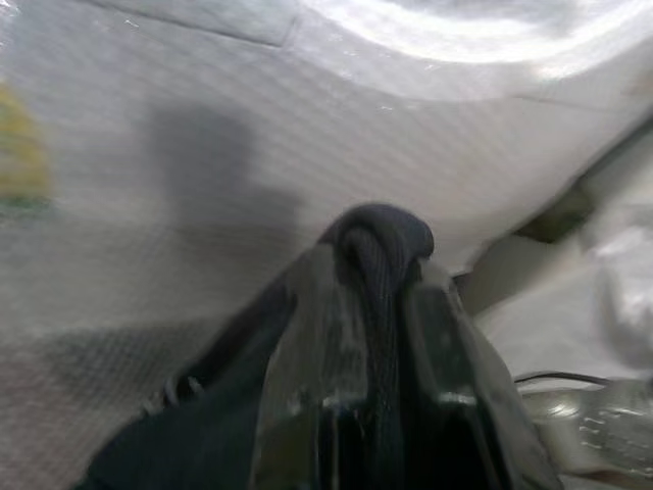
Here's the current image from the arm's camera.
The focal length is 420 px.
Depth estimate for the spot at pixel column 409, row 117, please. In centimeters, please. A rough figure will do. 22
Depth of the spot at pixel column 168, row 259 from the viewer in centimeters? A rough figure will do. 22
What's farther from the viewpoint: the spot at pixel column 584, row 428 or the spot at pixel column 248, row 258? spot at pixel column 584, row 428
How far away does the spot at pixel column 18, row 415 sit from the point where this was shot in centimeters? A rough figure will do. 23
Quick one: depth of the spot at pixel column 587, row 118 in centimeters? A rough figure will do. 31
